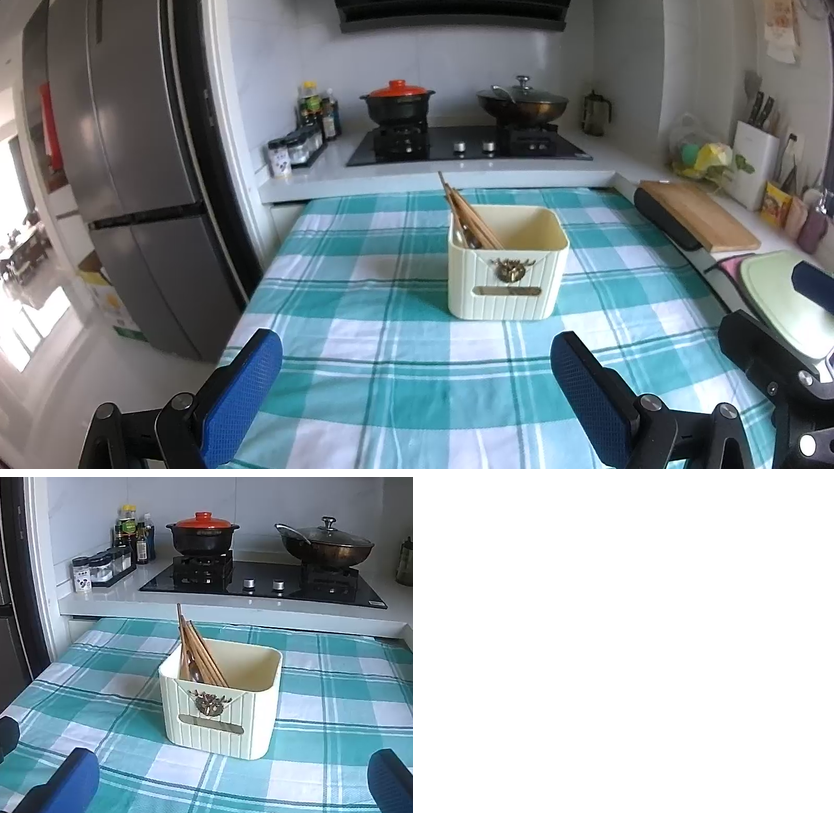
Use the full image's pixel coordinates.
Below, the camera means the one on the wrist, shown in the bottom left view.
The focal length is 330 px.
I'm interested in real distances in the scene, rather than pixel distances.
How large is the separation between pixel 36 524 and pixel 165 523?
663 millimetres

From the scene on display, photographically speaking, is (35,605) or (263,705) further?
(35,605)

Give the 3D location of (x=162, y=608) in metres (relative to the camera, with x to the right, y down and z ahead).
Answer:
(-0.122, -0.100, 0.891)

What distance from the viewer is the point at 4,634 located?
0.982 meters

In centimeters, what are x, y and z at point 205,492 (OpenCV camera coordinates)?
(-1.3, -63.7, 125.9)

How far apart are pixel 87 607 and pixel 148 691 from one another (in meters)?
0.460

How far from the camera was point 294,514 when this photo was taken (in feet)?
4.014

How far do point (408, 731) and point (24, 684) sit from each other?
3.897 ft

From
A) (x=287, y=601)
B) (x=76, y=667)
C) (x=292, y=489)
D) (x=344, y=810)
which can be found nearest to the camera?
(x=344, y=810)

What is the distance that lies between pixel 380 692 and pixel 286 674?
201 millimetres

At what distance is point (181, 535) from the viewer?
1.044 metres

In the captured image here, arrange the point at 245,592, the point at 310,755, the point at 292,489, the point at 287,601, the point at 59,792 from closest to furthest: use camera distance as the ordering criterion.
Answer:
the point at 59,792, the point at 310,755, the point at 287,601, the point at 245,592, the point at 292,489

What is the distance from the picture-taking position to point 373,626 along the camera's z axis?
78.2 centimetres

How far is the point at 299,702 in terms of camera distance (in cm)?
57.5

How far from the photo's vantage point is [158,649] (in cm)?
76.8

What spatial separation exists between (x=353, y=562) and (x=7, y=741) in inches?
40.64

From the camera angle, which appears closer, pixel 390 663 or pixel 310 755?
pixel 310 755

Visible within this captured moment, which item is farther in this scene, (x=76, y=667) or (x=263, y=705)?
(x=76, y=667)

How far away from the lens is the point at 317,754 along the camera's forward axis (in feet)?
1.498

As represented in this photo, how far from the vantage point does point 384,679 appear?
622 mm

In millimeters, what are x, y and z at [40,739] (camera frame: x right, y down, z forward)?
(-285, 157, 488)

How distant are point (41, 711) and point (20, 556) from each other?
0.523 m

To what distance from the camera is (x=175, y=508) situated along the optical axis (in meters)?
1.311
